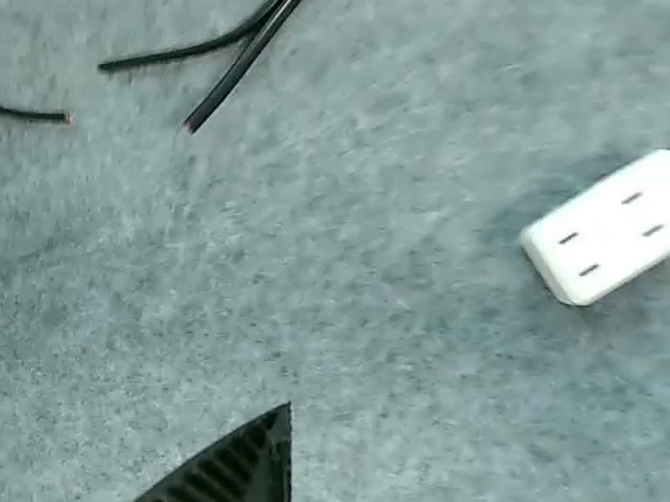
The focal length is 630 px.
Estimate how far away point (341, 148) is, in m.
0.222
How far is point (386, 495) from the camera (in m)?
0.234
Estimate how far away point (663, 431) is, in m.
0.214
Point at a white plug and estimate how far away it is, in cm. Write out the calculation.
Position in the image: (644, 212)
Edges: (601, 182), (652, 265)
Span in pixels = sqrt((652 - 601)**2 + (265 - 182)**2) = 97 px
Actual span ~ 3.0 cm
Depth = focal length * actual span / span in pixels = 630 * 3.0 / 97 = 19.5 cm
